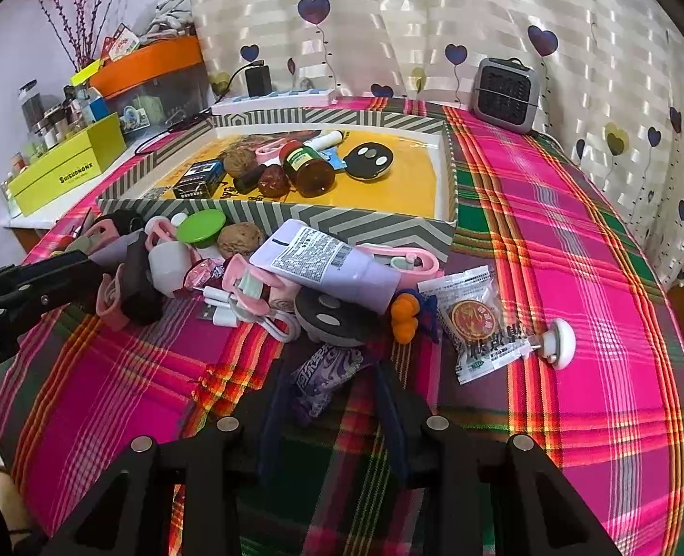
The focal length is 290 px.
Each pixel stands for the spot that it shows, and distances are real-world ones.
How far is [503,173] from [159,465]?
1.164 feet

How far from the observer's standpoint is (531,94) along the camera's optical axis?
0.345 m

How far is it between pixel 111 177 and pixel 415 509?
0.544 m

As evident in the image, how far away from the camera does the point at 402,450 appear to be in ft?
0.223

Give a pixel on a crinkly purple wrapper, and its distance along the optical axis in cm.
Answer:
(326, 368), 11.7 cm

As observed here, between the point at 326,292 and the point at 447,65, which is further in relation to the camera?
the point at 447,65

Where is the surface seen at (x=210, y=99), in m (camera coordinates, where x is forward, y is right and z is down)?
(0.575, -0.318, -0.450)

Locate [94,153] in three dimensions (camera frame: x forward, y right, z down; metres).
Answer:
(0.355, -0.444, -0.237)

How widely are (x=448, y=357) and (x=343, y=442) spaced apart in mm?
63

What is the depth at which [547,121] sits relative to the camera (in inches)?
17.22

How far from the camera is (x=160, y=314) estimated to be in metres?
0.150

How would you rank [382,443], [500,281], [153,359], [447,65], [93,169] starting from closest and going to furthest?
[382,443]
[153,359]
[500,281]
[93,169]
[447,65]

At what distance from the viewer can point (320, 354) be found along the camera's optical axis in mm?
122

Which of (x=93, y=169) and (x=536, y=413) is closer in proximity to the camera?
(x=536, y=413)

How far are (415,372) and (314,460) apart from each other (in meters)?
0.059

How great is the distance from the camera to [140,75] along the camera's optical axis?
379mm

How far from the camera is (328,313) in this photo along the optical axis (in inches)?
4.95

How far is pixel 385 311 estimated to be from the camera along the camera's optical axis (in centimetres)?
13.2
